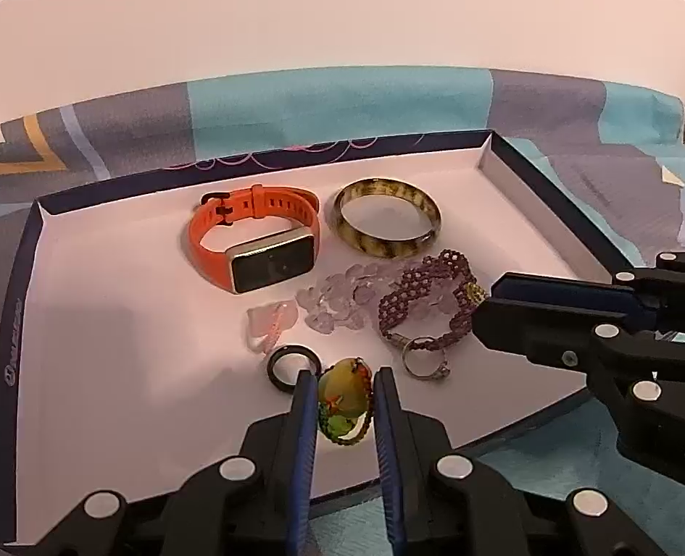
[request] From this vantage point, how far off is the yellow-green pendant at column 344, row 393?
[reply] ~12.1 centimetres
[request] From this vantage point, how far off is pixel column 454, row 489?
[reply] ~7.2 centimetres
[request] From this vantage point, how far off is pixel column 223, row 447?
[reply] ~15.5 centimetres
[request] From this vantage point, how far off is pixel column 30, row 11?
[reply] ~20.0 centimetres
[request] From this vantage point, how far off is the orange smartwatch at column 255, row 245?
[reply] ~19.5 centimetres
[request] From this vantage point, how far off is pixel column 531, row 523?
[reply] ~6.7 centimetres
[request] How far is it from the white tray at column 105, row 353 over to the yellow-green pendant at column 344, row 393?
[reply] ~11.8 centimetres
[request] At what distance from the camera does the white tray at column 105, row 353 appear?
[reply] ~17.5 centimetres
